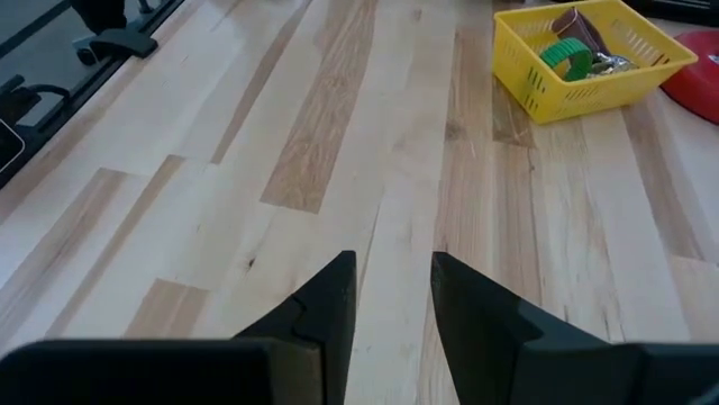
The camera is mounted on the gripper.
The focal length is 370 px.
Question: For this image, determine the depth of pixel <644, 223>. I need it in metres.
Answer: Roughly 0.290 m.

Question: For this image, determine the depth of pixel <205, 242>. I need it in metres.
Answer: Roughly 0.256 m.

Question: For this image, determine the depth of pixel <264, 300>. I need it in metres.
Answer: Roughly 0.235 m.

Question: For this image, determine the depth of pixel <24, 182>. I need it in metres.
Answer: Roughly 0.272 m.

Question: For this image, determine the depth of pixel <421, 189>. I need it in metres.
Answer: Roughly 0.295 m.

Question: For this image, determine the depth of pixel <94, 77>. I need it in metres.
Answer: Roughly 0.344 m.

